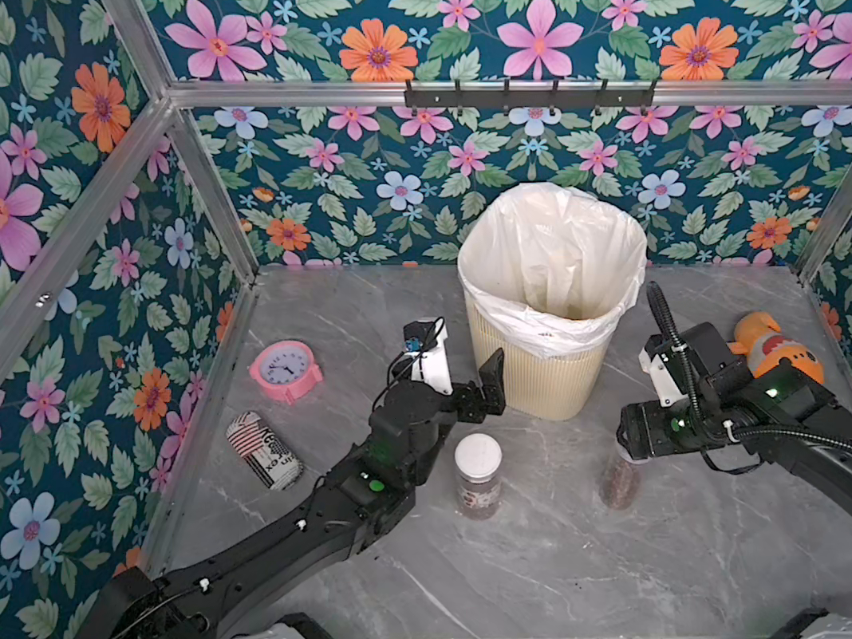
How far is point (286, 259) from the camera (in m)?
1.24
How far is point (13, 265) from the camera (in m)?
0.68
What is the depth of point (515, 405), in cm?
99.0
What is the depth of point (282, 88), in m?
0.95
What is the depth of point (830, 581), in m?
0.84
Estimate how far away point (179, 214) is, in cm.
102.9
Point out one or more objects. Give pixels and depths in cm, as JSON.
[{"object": "white plastic bin liner", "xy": [560, 267], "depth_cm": 98.7}, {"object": "black hook rail", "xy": [458, 97], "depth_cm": 93.8}]
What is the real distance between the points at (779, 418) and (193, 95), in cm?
95.1
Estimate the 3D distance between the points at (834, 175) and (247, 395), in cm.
114.9
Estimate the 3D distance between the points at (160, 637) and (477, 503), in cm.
44.5
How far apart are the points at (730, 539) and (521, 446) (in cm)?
34.6
